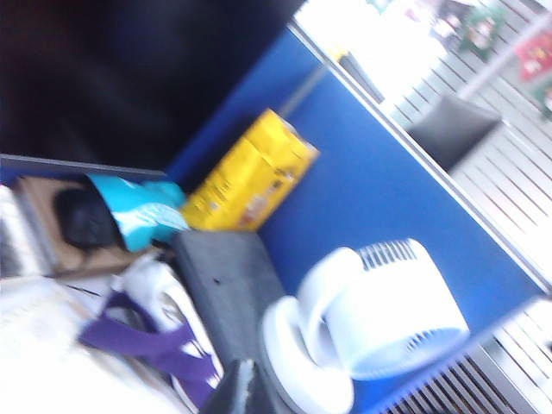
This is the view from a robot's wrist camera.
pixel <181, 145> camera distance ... 52.6 cm
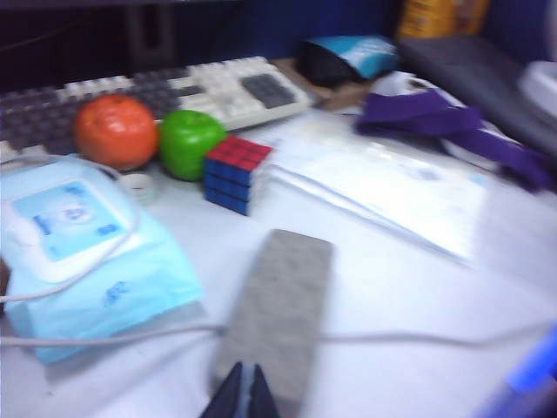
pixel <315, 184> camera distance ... 48.2 cm
